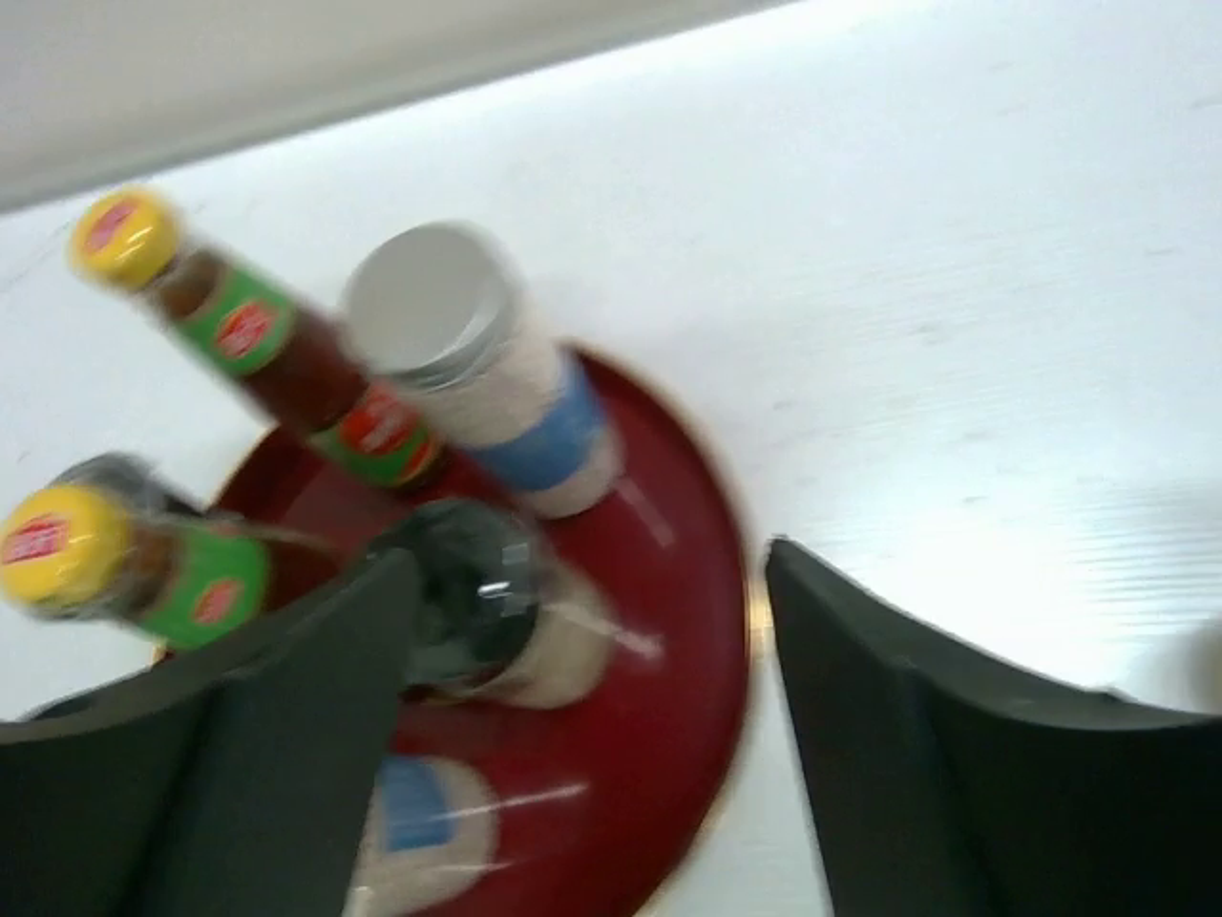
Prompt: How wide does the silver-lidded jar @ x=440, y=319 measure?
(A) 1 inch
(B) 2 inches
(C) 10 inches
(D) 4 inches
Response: B

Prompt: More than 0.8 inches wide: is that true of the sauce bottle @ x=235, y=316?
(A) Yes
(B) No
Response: A

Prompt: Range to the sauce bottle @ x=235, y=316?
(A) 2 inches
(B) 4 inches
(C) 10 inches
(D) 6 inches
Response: C

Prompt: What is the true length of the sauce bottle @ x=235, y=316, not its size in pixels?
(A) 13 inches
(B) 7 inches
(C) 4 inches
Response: B

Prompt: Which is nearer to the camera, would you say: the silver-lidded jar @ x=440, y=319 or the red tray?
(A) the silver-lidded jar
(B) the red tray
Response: A

